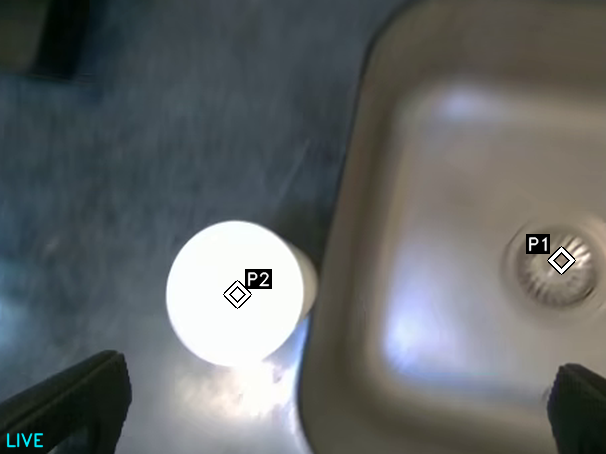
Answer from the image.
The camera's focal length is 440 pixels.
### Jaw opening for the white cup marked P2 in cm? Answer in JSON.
{"value_cm": 7.2}

